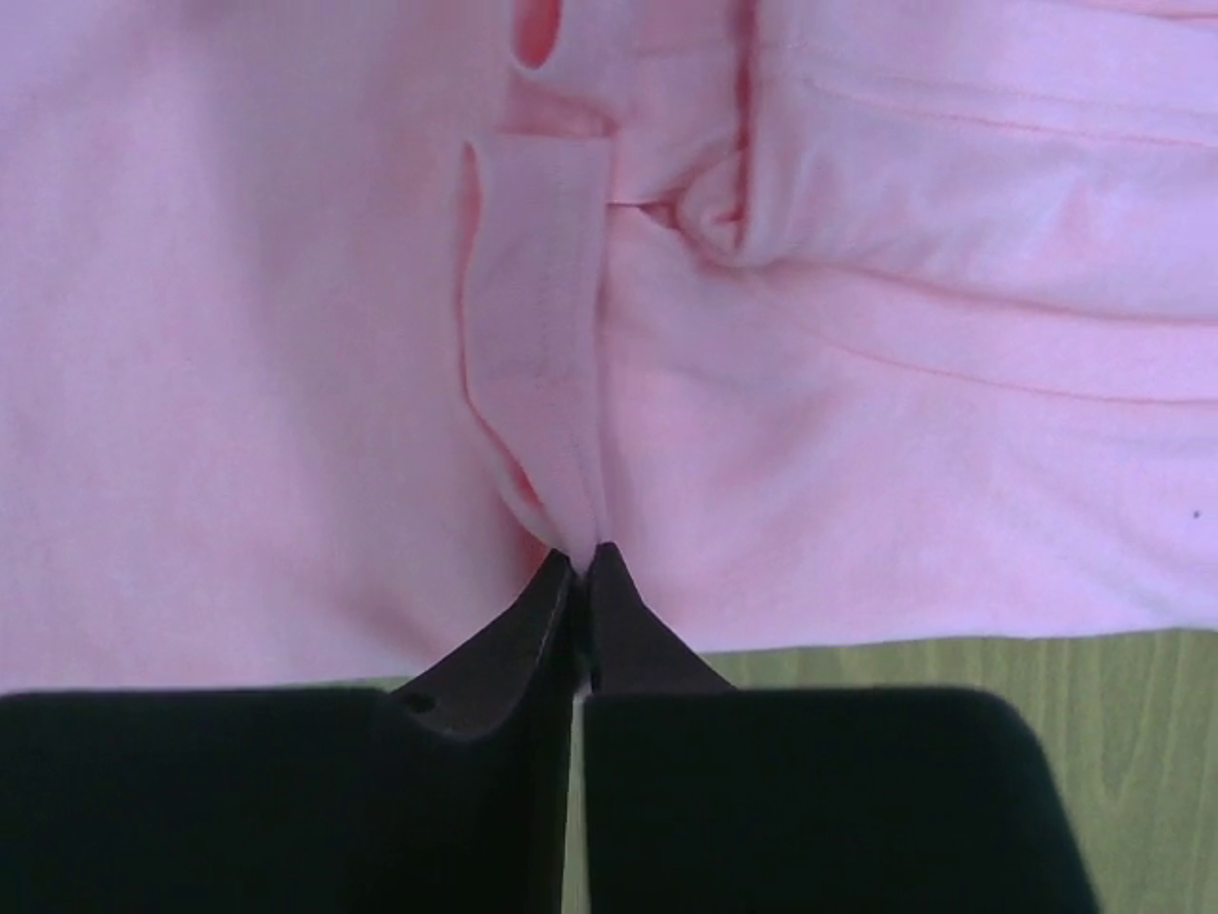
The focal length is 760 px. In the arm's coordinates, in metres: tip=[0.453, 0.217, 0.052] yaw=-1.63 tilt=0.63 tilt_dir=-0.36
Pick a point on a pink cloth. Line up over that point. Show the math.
Pink cloth: pixel (802, 299)
Going straight down, the gripper lands at: (576, 537)
Offset right in the picture ≈ 0.052 m
Offset up in the picture ≈ 0.047 m
Picture right, in the arm's axes = (cos(yaw), sin(yaw)) = (cos(-1.63), sin(-1.63)) = (-0.059, -0.998)
Picture up, in the arm's axes = (-sin(yaw), cos(yaw)) = (0.998, -0.059)
Move = offset right × picture right + offset up × picture up = 0.052 × (-0.059, -0.998) + 0.047 × (0.998, -0.059) = (0.044, -0.055) m
Target = tip + move = (0.453, 0.217) + (0.044, -0.055) = (0.497, 0.162) m
Distance to move = √(0.044² + (-0.055)²) = 0.070 m
Lined up before moving (within 0.02 m)? 0.070 ≥ 0.02, so no
